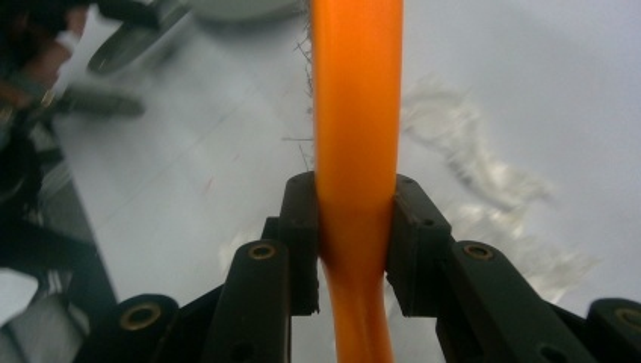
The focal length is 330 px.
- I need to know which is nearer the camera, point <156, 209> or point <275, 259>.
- Point <275, 259>.
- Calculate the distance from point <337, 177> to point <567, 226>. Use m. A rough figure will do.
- 0.17 meters.
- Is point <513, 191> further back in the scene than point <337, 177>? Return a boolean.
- True
